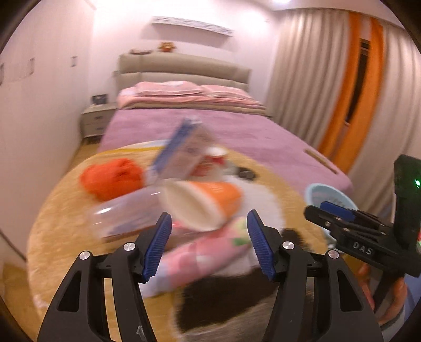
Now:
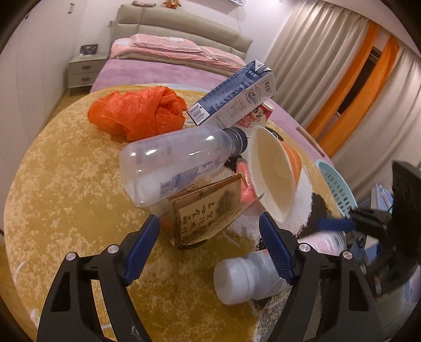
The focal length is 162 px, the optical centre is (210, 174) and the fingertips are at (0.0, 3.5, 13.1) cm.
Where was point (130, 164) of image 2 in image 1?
[96, 219]
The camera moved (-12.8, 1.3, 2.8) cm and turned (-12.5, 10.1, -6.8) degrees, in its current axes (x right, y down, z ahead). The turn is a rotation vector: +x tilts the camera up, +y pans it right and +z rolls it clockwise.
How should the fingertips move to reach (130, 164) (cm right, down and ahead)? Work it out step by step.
Same point in image 1: (96, 219)
Lens distortion: too large to triangulate
Estimated depth: about 11.1 cm
Right of the camera: about -6.0 cm
Down from the camera: about -0.8 cm
Offset = (right, down, depth) - fingertips = (-6.0, -0.8, 11.1) - (0.0, 3.5, 13.1) = (-6.0, -4.3, -2.0) cm
Between the fingers? no
